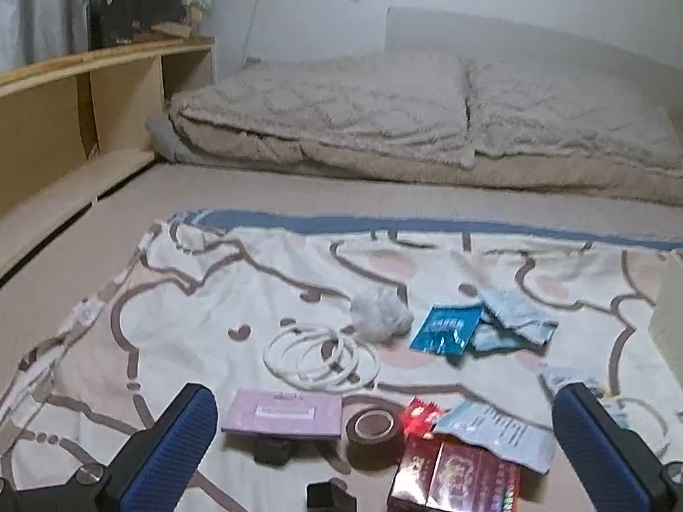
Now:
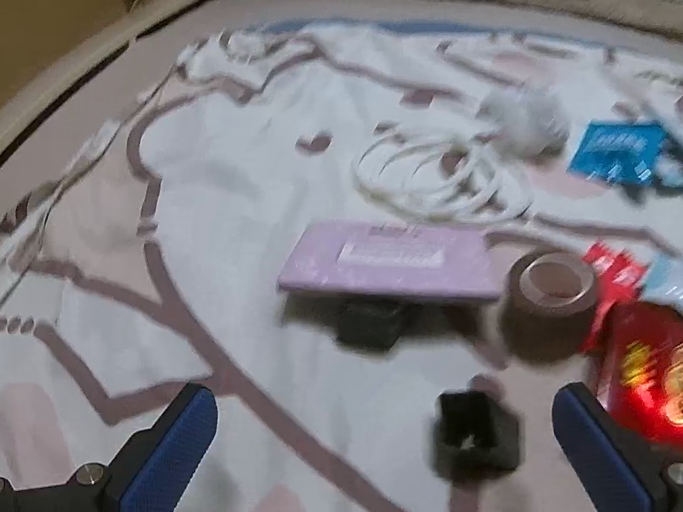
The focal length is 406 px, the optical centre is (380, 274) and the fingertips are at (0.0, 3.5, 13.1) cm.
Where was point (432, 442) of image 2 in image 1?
[306, 509]
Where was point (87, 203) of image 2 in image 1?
[86, 359]
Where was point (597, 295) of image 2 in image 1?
[399, 431]
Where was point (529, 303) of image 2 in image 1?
[359, 437]
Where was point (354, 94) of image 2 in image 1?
[267, 291]
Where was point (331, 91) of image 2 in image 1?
[251, 288]
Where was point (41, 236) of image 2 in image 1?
[53, 378]
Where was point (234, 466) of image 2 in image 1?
out of view
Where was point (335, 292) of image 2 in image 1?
[251, 433]
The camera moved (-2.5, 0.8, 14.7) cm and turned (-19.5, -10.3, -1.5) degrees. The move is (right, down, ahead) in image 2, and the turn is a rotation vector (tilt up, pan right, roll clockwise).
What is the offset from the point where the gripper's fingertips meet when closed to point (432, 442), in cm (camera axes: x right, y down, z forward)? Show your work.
Same point in image 1: (306, 509)
Lens distortion: too large to triangulate
Depth by eye ≈ 14.2 cm
Right of the camera ≈ 2.0 cm
Down from the camera ≈ 6.3 cm
Offset = (right, down, depth) − fingertips = (2.0, 6.3, 14.2) − (0.0, 3.5, 13.1) = (2.0, 2.8, 1.1) cm
Would the fingertips close on that exact spot? no
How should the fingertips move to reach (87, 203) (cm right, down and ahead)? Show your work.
Same point in image 1: (86, 359)
Lens distortion: too large to triangulate
Depth by eye ≈ 22.3 cm
Right of the camera ≈ -20.2 cm
Down from the camera ≈ -4.9 cm
Offset = (right, down, depth) − fingertips = (-20.2, -4.9, 22.3) − (0.0, 3.5, 13.1) = (-20.2, -8.4, 9.2) cm
Would the fingertips close on that exact spot? no
